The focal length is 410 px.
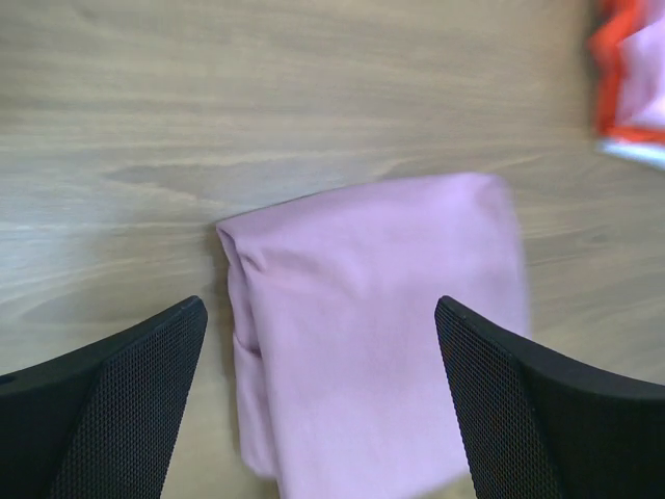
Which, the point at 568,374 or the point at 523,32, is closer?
the point at 568,374

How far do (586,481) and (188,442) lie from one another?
252 millimetres

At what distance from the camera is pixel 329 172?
0.994 ft

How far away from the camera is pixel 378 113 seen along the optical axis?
0.322 meters

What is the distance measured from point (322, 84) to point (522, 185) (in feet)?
0.738

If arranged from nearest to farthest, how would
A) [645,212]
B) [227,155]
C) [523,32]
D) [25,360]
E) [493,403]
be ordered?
1. [493,403]
2. [25,360]
3. [227,155]
4. [523,32]
5. [645,212]

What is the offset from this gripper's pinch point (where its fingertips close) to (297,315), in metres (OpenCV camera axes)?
(-0.017, 0.019, 0.105)

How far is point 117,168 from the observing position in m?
0.239

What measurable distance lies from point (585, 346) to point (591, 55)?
0.325 meters

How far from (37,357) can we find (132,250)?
7.6 cm

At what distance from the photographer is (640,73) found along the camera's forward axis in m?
0.402

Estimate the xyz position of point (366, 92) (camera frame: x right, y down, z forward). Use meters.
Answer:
(0.024, -0.127, 0.317)

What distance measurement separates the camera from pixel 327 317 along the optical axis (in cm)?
26.6

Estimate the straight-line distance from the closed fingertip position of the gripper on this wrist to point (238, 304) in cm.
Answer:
11.3

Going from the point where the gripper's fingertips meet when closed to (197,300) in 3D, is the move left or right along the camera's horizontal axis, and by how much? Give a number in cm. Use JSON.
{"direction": "left", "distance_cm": 4.2}

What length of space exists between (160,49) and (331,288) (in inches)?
7.24

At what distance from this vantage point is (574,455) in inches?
2.50

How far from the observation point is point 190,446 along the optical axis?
0.260 m

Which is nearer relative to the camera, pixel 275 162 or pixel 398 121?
pixel 275 162

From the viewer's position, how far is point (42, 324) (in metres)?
0.223

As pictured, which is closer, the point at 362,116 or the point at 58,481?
the point at 58,481

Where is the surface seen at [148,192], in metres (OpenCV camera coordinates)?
(-0.114, -0.038, 0.247)

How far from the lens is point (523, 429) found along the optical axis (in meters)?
0.081

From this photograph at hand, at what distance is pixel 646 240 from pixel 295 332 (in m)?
0.491

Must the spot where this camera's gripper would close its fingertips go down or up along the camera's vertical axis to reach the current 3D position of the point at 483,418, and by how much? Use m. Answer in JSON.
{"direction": "down", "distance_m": 0.023}

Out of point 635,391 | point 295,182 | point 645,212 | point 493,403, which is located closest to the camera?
point 635,391

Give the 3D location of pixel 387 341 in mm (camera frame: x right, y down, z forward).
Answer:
(37, 62, 290)
